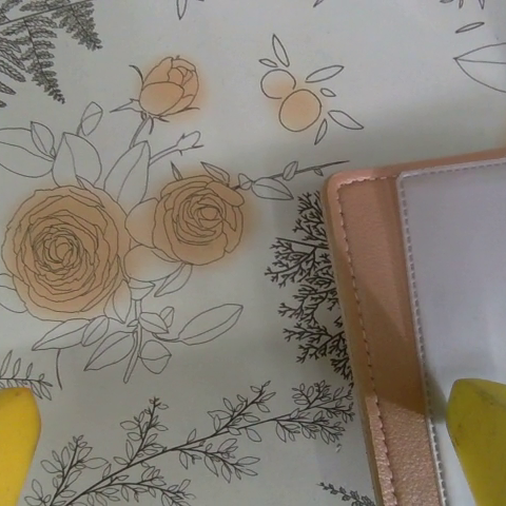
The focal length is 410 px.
sideways and up-down fingertip shift to the card holder seen at 376,229: 0.031 m right; 0.035 m up
jaw tips to the card holder seen at 376,229 forward along the gripper's pointing direction: 0.020 m
